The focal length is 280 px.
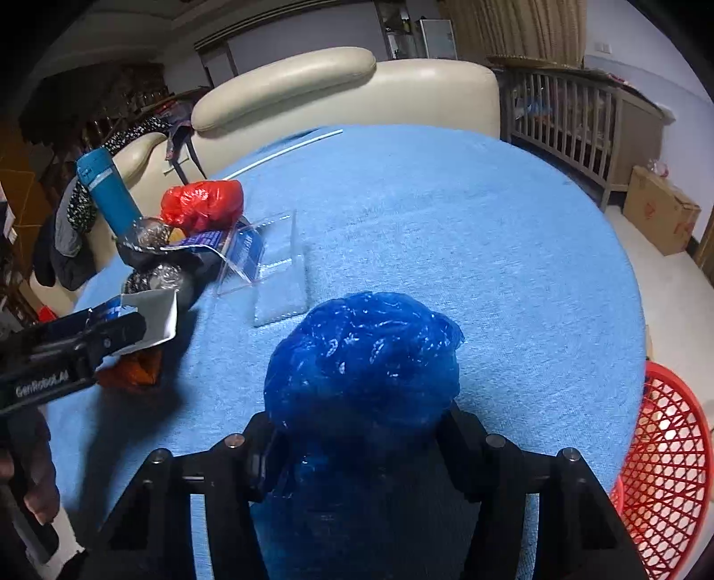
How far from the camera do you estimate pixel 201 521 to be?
9.8 centimetres

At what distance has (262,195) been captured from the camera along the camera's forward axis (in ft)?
1.190

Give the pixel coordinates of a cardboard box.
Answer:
(661, 210)

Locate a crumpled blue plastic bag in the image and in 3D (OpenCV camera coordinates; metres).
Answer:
[364, 362], at (0.001, 0.015, 0.084)

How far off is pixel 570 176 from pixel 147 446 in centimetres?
237.7

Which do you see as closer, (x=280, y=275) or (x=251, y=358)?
(x=251, y=358)

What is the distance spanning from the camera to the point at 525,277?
6.43 inches

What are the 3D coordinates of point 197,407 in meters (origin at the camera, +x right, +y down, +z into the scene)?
(-0.106, 0.060, 0.148)

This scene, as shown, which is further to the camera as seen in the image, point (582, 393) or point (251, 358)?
point (251, 358)

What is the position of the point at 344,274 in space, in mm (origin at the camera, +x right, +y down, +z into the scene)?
(-12, -29, 200)

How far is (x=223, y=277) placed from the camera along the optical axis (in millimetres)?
237

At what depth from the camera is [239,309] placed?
20.1 cm

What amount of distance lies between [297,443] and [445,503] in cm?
6.8

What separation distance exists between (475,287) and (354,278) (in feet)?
0.274

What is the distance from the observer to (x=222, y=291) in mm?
223

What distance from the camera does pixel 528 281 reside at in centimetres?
16.0

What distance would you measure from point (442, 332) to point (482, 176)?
0.273 meters

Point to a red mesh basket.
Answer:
[670,469]

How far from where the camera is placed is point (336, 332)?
9.0cm

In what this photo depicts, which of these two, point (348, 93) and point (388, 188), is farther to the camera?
point (348, 93)
